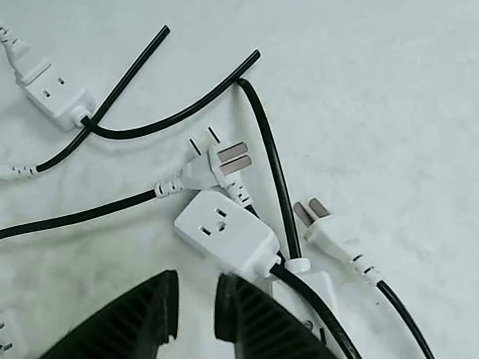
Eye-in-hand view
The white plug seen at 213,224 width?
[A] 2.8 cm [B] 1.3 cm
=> [A] 2.8 cm
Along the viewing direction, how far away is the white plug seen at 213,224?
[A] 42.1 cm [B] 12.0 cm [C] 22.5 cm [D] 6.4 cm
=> [C] 22.5 cm
